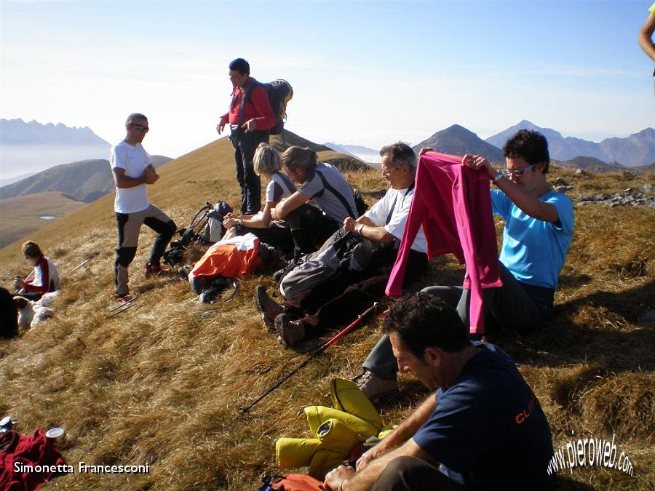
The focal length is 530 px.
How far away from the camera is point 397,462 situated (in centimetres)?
268

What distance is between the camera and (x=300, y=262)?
268 inches

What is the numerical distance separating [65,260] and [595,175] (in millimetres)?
13781

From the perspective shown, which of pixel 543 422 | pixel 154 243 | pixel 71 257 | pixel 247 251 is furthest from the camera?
pixel 71 257

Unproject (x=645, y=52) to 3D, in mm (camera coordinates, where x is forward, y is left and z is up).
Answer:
(4762, -2845, 1723)

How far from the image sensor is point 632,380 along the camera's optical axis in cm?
403

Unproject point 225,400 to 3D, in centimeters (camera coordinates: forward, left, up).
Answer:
(555, 106, -162)

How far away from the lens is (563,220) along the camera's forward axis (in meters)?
4.51

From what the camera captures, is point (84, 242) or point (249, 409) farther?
point (84, 242)

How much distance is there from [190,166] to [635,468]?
140 ft

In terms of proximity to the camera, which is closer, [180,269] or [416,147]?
[180,269]

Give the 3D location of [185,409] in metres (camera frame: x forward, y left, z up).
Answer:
(5.72, 1.52, -1.76)

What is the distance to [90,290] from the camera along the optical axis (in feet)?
35.2

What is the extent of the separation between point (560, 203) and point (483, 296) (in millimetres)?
1047

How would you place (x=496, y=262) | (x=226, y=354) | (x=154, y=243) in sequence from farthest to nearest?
(x=154, y=243), (x=226, y=354), (x=496, y=262)

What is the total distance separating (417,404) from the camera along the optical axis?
4.66 m

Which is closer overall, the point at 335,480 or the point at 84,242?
the point at 335,480

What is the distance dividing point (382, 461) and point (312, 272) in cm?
347

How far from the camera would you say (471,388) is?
267 centimetres

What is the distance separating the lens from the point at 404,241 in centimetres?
546

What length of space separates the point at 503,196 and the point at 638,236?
2.53 metres

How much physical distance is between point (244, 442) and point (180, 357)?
2.29 meters

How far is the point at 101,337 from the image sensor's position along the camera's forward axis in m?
8.16
